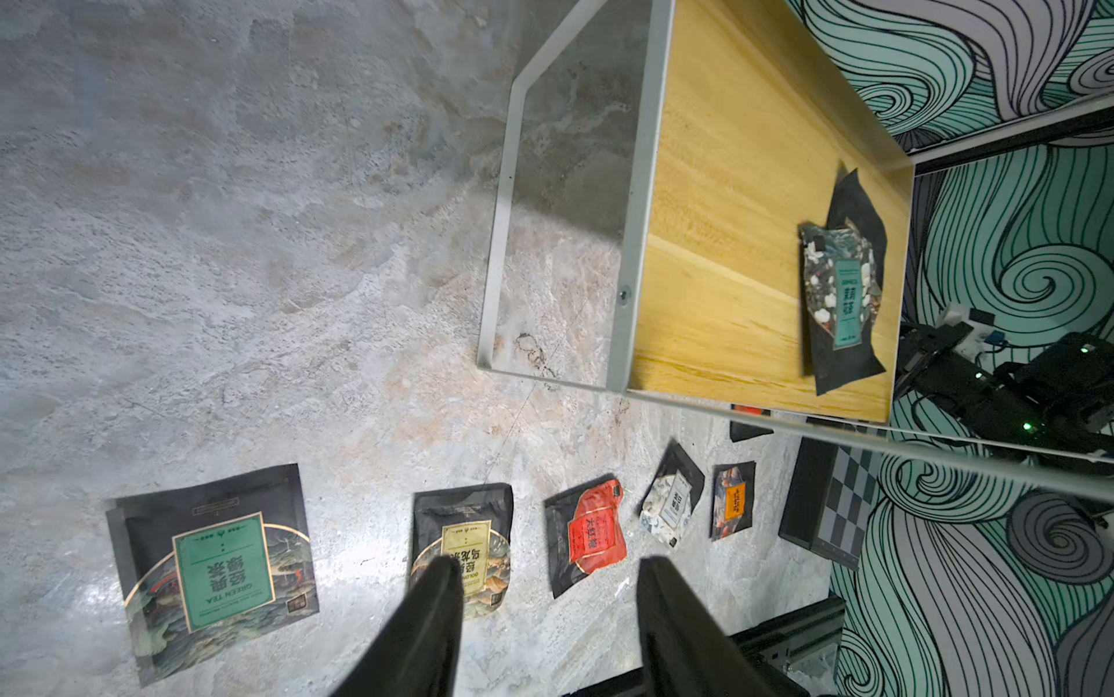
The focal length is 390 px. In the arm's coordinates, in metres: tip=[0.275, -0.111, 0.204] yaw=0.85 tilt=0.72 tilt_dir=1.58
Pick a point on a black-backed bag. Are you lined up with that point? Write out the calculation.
Black-backed bag: pixel (856, 204)
Where the gripper would land if lowered straight down: (389, 432)
Error right in the picture ≈ 0.250 m
Error up in the picture ≈ 0.137 m
Picture right, in the arm's axes = (cos(yaw), sin(yaw)) = (cos(0.85), sin(0.85)) = (0.660, 0.751)
Picture up, in the arm's axes = (-sin(yaw), cos(yaw)) = (-0.751, 0.660)
Move = error right × picture right + error up × picture up = 0.250 × (0.660, 0.751) + 0.137 × (-0.751, 0.660) = (0.062, 0.278) m
Goal = tip + move = (0.275, -0.111) + (0.062, 0.278) = (0.337, 0.167) m
Distance to move = √(0.062² + 0.278²) = 0.285 m
Lined up (within 0.02 m)? 0.285 ≥ 0.02, so no
